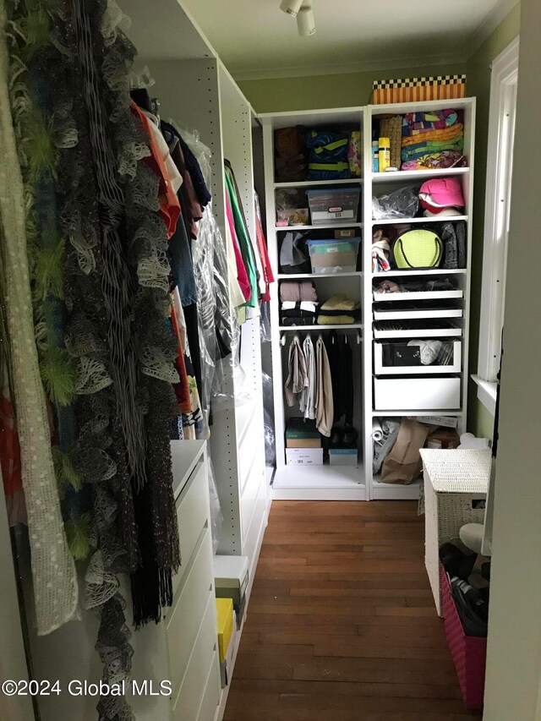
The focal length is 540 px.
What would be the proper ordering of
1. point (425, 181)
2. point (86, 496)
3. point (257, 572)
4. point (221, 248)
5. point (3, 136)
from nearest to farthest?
1. point (3, 136)
2. point (86, 496)
3. point (221, 248)
4. point (257, 572)
5. point (425, 181)

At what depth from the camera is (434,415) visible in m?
3.15

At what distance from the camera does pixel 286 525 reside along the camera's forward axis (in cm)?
305

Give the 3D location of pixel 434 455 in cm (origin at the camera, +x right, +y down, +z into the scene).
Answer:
(76, 44, 252)

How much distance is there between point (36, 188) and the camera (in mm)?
932

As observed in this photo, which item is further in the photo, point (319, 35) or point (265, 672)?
point (319, 35)

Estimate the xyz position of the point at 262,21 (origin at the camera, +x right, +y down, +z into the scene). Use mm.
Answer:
(-37, -1550, 2486)

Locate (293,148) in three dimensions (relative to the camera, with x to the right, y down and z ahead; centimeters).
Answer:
(13, -121, 311)

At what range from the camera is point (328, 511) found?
3182 mm

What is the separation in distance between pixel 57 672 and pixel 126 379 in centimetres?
67

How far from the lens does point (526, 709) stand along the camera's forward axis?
1170 millimetres

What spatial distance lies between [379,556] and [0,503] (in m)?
2.18

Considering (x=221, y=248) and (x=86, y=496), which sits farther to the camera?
(x=221, y=248)

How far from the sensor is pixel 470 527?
6.96 ft

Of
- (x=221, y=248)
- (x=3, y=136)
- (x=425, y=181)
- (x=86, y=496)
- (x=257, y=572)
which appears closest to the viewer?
(x=3, y=136)

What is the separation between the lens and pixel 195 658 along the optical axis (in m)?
1.46

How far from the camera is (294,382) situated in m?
3.33

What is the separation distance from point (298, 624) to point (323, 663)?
24 cm

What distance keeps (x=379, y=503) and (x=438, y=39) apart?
8.45 ft

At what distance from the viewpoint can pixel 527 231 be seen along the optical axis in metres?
1.14

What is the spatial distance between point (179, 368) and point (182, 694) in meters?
0.79

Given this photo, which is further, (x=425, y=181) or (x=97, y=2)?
(x=425, y=181)

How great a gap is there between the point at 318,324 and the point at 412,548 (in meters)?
1.34
